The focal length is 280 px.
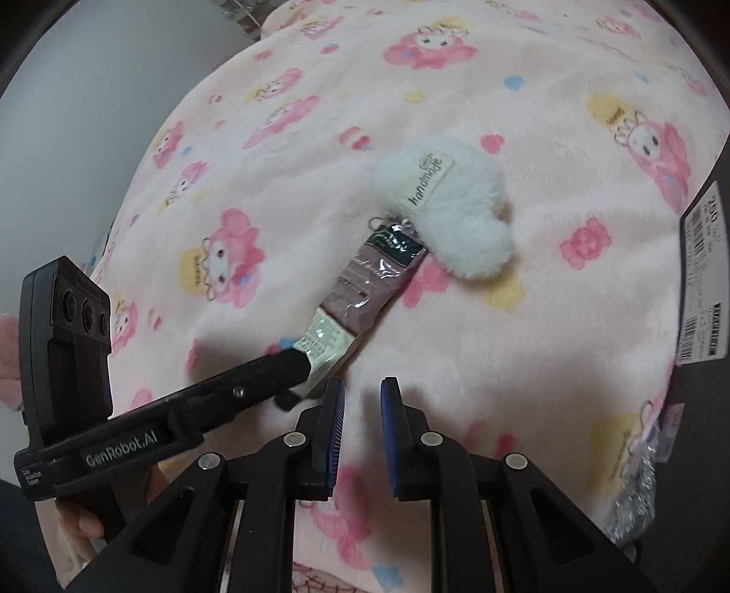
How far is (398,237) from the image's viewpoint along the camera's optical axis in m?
0.15

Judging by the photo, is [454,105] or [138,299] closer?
[454,105]

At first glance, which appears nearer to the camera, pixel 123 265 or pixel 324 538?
pixel 324 538

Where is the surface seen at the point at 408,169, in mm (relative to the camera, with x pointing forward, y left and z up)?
(125, -23, 71)

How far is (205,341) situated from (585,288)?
248mm

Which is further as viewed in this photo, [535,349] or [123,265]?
[123,265]

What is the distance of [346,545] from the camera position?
0.11m

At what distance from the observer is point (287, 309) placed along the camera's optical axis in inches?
6.78

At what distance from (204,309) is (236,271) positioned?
0.147ft

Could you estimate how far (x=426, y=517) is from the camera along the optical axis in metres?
0.10

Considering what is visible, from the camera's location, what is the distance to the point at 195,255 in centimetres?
21.5

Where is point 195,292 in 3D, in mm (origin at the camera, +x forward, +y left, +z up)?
(214, 144, 17)

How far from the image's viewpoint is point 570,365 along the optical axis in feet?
0.32

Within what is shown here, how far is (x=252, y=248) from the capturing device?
196mm

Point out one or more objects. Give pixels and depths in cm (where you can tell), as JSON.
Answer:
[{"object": "keychain", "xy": [443, 205], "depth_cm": 11.5}, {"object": "pink cartoon-print blanket", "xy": [525, 91]}, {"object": "tube", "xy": [365, 292], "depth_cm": 14.9}]

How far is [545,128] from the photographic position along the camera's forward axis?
0.12 metres

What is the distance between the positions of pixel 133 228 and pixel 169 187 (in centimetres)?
9.1

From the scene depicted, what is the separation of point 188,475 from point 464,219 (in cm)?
13.7
